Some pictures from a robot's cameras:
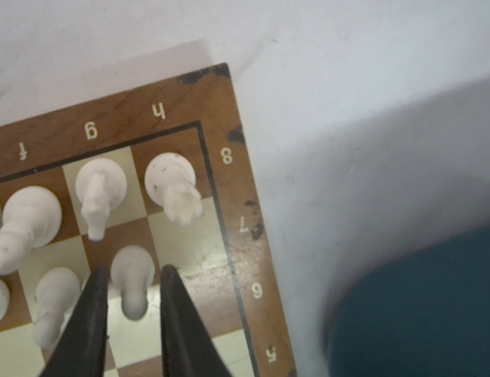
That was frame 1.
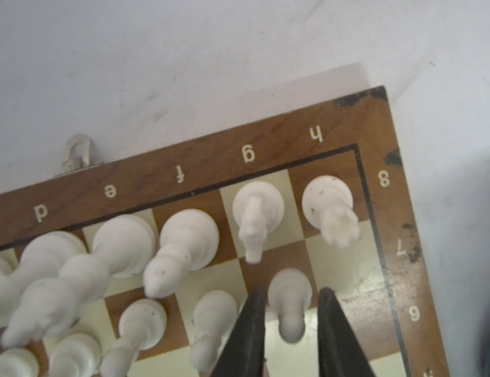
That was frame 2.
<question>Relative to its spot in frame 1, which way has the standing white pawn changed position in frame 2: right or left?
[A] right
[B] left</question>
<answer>A</answer>
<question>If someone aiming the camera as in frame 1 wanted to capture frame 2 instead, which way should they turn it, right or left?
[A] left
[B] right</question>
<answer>A</answer>
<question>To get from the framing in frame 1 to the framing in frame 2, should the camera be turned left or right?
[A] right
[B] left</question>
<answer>B</answer>
